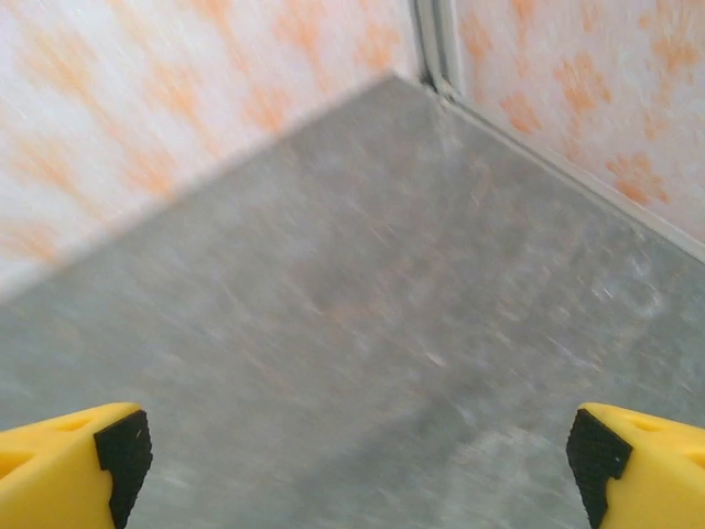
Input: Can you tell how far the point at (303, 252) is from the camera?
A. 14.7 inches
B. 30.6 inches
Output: A
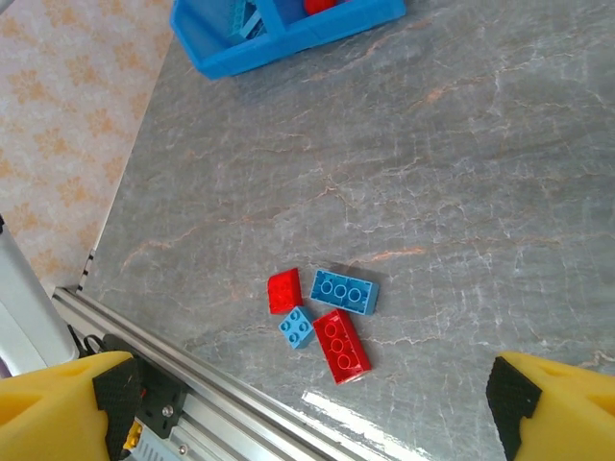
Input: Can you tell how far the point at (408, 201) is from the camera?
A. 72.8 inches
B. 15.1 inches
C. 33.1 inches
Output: B
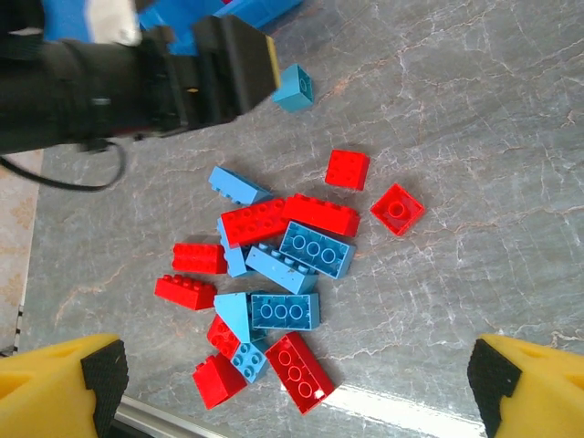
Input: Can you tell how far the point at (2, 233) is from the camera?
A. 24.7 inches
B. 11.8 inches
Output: A
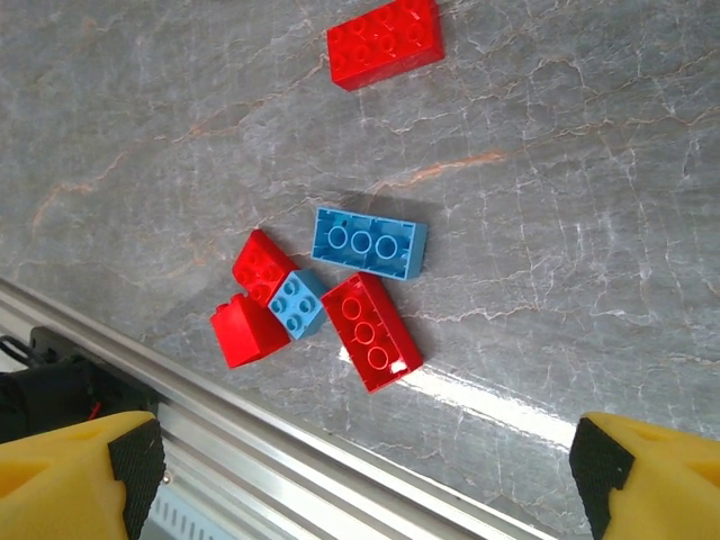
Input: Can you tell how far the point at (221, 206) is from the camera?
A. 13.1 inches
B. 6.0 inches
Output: A
